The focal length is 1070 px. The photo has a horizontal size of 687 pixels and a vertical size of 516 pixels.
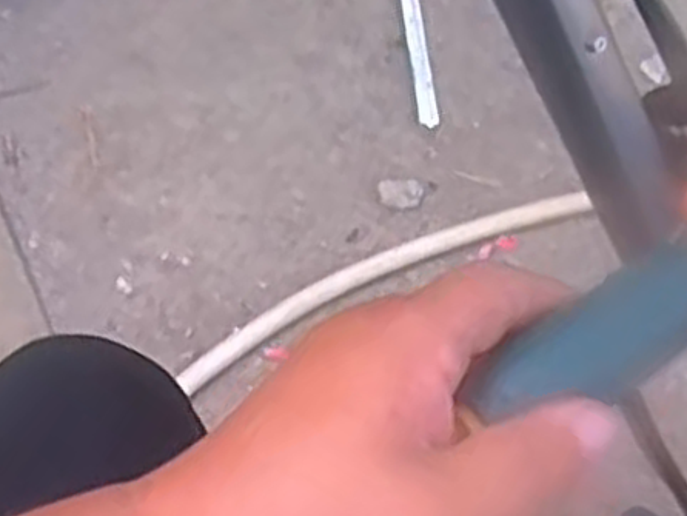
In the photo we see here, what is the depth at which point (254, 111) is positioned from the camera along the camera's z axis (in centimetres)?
105.4

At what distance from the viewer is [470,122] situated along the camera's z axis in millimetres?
1063

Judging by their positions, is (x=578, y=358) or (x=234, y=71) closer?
(x=578, y=358)

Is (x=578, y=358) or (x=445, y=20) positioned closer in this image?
(x=578, y=358)

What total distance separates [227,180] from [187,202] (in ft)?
0.140

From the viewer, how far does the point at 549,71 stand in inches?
22.80

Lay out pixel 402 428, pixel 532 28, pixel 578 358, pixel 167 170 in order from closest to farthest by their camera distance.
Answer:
pixel 402 428 → pixel 578 358 → pixel 532 28 → pixel 167 170

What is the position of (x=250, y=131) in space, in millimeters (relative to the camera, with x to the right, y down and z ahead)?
(-89, -120, 1044)

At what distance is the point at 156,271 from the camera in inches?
39.10

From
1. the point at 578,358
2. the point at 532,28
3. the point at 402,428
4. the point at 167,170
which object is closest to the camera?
the point at 402,428

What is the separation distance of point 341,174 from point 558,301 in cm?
73.7

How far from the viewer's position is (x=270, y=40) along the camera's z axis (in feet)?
3.591

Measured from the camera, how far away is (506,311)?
0.297 metres

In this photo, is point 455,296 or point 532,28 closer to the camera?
point 455,296

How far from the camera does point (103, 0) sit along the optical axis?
3.676 ft

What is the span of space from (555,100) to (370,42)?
53.2 centimetres

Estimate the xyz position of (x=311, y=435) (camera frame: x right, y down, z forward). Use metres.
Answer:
(-0.008, 0.044, 0.261)

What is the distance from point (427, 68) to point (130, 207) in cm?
32.6

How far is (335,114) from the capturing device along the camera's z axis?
1060mm

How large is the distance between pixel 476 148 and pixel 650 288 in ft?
2.514

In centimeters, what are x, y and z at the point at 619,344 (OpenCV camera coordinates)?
(7.7, 2.4, 29.2)

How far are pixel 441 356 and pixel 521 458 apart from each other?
0.034 m

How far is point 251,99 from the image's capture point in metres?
1.060
